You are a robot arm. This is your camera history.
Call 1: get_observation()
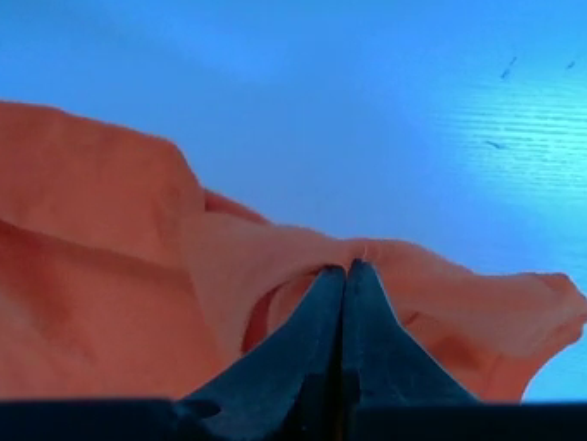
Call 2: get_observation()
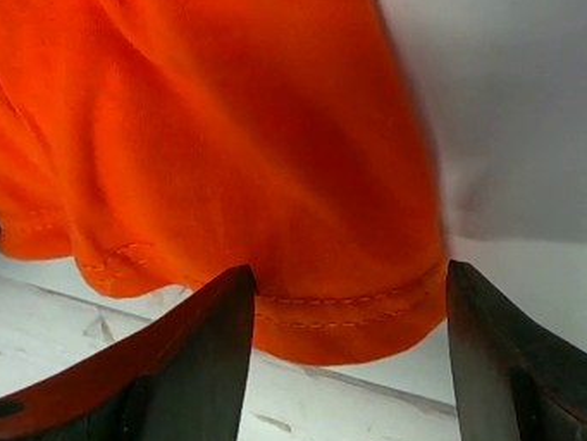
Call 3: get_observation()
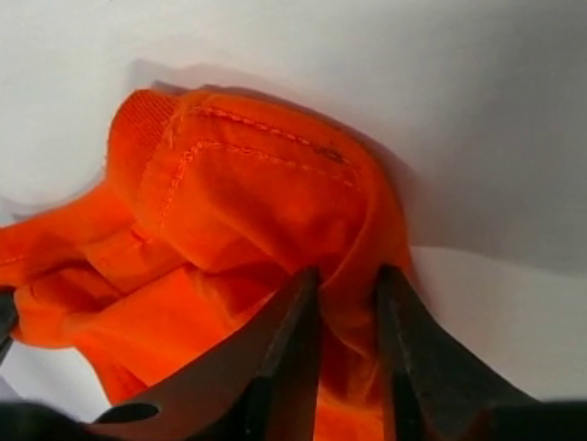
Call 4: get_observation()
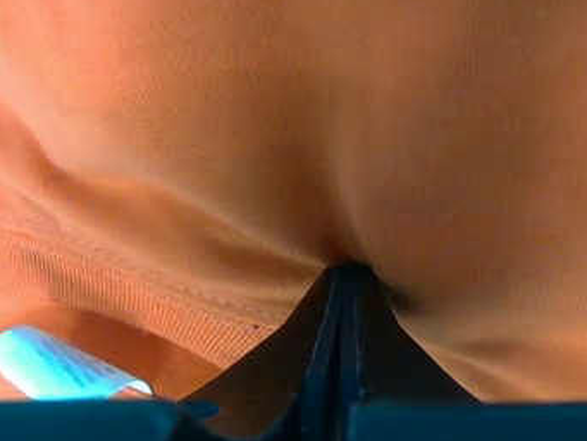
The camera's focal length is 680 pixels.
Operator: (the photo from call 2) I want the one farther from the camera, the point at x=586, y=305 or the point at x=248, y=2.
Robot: The point at x=586, y=305.
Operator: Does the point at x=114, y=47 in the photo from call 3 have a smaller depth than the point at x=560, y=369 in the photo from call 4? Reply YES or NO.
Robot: NO.
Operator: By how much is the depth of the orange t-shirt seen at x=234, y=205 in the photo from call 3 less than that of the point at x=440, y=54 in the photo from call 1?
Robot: 32cm.
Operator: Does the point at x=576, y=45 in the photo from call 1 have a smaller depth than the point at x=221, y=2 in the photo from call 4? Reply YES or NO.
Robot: NO.
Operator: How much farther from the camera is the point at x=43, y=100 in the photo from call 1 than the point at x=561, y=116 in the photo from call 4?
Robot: 44cm.
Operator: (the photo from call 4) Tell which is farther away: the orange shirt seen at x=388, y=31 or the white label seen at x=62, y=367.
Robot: The white label.
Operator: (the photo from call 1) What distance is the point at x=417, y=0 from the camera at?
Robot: 48cm.
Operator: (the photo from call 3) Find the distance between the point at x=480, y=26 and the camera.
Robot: 11cm.
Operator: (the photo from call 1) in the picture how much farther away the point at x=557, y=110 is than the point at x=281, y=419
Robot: 38cm.
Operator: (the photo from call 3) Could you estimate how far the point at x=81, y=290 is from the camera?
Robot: 29cm.
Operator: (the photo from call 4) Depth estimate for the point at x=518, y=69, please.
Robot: 10cm.
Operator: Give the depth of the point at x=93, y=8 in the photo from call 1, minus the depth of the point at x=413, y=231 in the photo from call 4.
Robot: 42cm.
